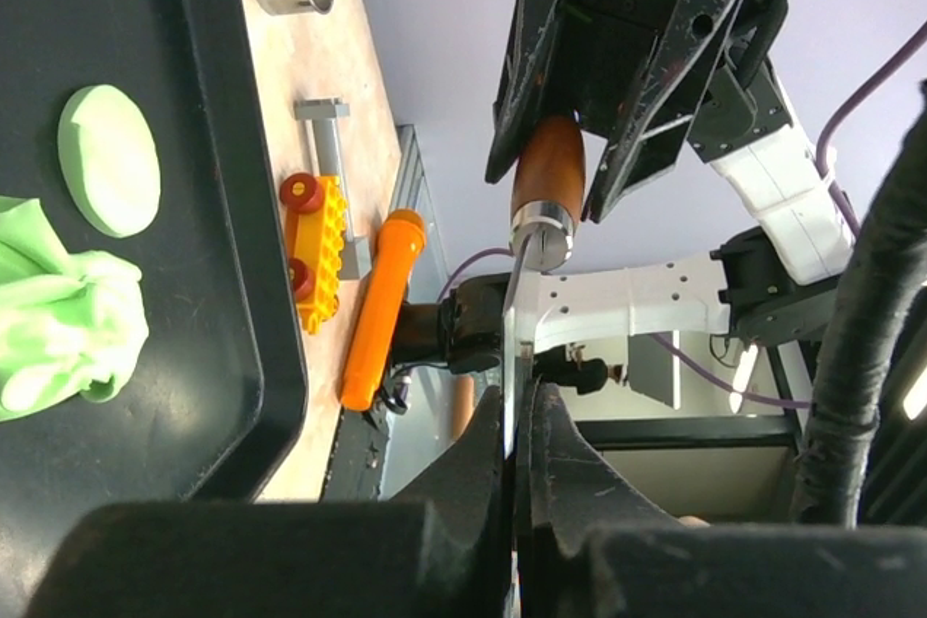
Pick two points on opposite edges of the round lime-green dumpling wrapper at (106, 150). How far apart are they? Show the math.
True size: about 6.2 cm
Opposite edges: (90, 86), (128, 237)
Size in pixels = sqrt((128 - 90)^2 + (237 - 86)^2) = 156 px
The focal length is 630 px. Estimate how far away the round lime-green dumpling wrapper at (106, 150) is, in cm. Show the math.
Distance = focal length * true size / size in pixels = 630 * 6.2 / 156 = 25.0 cm
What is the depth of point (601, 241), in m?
0.988
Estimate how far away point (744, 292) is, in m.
0.556
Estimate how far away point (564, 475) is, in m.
0.093
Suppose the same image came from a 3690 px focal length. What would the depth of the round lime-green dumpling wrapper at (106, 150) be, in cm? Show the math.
Distance = focal length * true size / size in pixels = 3690 * 6.2 / 156 = 146.7 cm
